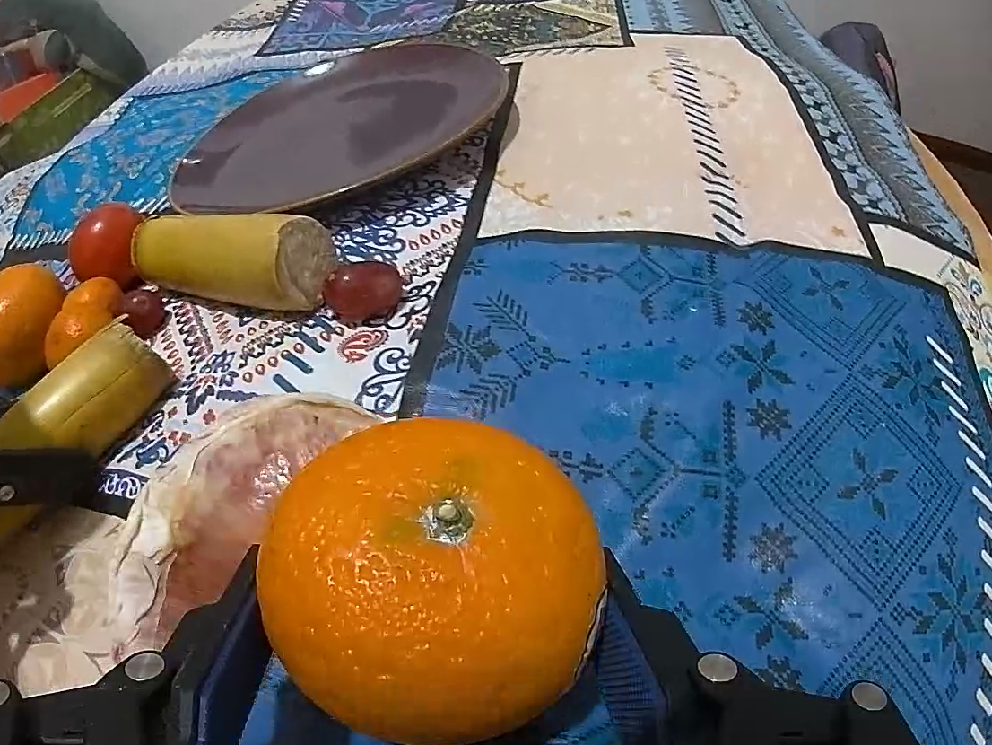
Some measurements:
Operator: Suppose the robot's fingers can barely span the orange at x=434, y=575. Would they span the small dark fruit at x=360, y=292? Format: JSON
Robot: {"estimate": "yes"}
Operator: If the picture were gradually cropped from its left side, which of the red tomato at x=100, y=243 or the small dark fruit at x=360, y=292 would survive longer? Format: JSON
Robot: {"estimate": "the small dark fruit"}
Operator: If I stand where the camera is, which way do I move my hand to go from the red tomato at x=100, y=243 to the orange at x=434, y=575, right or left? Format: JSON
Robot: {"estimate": "right"}
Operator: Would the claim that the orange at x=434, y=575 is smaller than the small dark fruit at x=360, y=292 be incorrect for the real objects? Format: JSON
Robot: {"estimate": "yes"}
